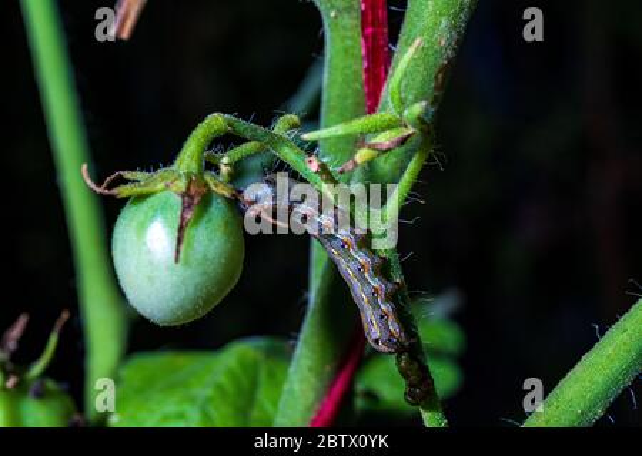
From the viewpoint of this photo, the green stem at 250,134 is 23 cm away.
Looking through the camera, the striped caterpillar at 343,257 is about 24 cm away.
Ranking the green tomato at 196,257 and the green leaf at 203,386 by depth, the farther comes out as the green leaf.
